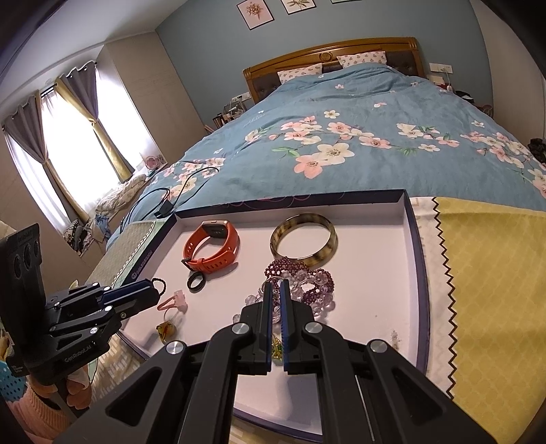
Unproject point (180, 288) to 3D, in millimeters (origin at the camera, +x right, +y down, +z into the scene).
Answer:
(-105, 58, 214)

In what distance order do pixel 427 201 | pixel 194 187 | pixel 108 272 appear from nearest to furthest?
pixel 427 201, pixel 108 272, pixel 194 187

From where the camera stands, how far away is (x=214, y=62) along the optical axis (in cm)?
177.8

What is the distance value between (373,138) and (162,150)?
2.377 metres

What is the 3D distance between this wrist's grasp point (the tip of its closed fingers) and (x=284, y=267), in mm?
43

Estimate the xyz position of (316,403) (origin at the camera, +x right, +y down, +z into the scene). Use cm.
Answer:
(2.6, 10.3, 9.8)

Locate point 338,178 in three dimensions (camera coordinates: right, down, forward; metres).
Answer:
(0.121, -0.109, 0.373)

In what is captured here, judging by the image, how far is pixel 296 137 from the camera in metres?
0.538

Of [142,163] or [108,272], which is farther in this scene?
[142,163]

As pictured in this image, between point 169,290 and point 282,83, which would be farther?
point 282,83

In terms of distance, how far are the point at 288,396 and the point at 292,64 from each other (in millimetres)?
2269

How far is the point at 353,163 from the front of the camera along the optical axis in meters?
0.393

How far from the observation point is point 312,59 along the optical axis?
1425 mm

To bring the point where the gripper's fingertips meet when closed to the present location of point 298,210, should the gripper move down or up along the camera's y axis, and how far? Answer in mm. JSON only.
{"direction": "up", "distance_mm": 63}

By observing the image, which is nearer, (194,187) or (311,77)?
(194,187)

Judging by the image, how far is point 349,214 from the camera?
0.191m

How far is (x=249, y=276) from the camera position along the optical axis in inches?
7.54

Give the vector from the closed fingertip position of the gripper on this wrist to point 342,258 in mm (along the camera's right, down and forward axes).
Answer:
(57, -18, 41)

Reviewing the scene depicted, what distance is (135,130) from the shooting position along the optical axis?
1890mm

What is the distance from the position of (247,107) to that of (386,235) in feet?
8.341

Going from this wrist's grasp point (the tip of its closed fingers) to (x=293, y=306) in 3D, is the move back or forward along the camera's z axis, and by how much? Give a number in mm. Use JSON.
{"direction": "back", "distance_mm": 33}

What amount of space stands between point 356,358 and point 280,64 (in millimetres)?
2319

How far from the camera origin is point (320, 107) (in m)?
0.747

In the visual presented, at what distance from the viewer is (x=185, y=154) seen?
3.744 feet

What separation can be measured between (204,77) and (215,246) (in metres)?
2.770

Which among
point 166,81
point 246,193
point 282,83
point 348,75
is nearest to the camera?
point 246,193

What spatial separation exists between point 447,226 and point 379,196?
7.4 centimetres
